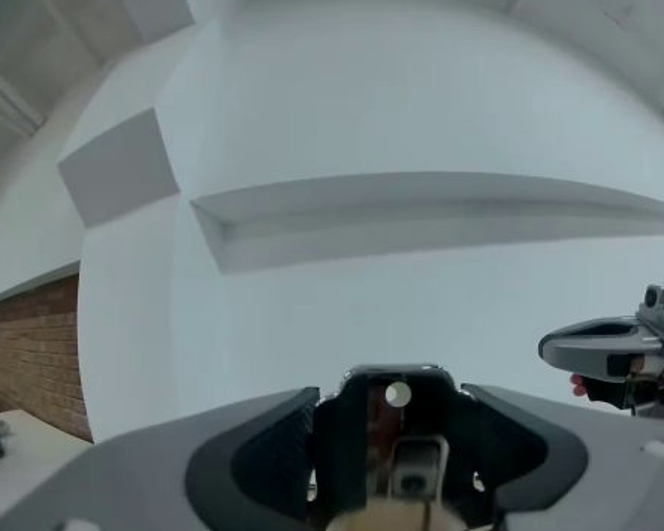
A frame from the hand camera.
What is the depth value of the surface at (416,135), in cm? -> 49.3 centimeters
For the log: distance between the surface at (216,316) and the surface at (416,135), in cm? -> 67.3 centimeters
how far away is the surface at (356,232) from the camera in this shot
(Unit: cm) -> 61.4 centimeters
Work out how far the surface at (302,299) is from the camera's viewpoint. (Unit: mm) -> 589 millimeters
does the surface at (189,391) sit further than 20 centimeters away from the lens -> yes
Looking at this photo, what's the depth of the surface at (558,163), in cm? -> 43.3 centimeters
